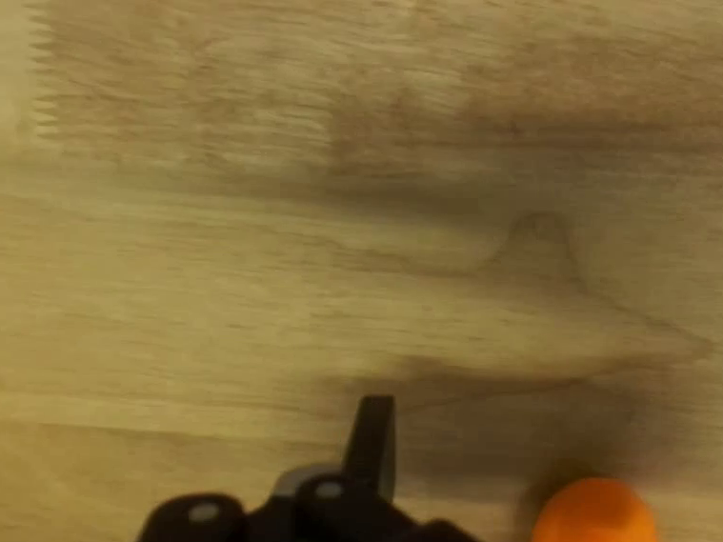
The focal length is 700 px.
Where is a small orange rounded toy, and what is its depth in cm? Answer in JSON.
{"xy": [593, 531], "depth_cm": 18.4}
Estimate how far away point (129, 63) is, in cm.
19.0
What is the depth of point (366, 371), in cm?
20.9
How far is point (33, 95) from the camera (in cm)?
19.4
